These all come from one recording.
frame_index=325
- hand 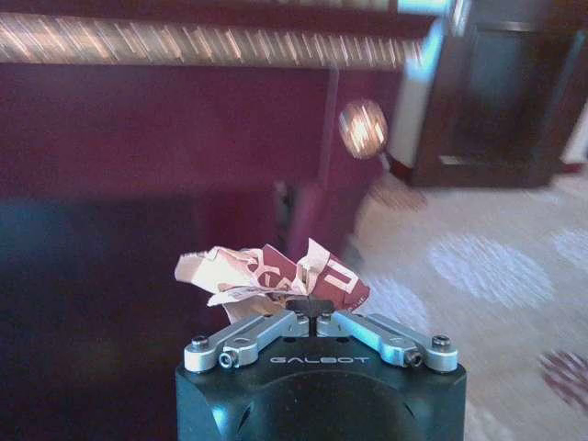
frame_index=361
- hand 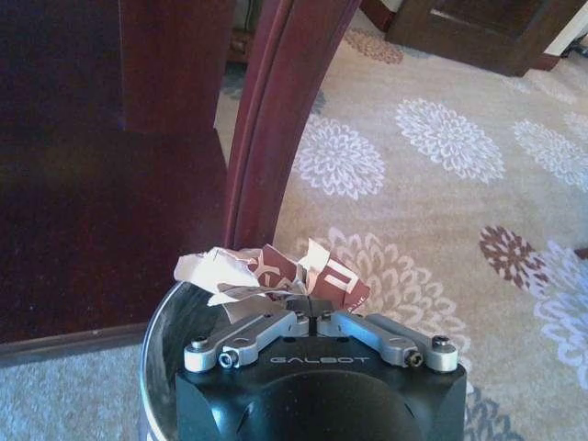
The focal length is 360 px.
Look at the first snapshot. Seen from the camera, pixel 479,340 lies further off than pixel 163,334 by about 5.9 inches.
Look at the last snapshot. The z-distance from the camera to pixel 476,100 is 61.4 inches.
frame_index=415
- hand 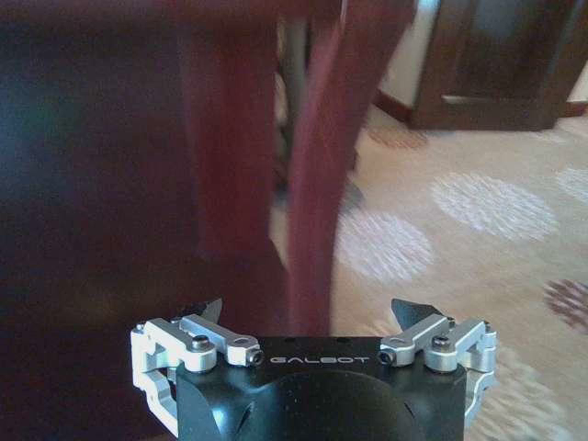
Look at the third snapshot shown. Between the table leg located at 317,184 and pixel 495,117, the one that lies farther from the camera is pixel 495,117.
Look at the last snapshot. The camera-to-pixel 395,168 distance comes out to 59.4 inches.
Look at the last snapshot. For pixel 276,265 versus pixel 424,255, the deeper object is pixel 424,255.
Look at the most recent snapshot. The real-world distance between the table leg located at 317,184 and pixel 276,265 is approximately 19.3 inches.
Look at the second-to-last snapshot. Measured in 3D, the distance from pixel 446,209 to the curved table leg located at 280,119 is 30.7 inches.
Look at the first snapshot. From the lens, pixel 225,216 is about 31.8 inches away.
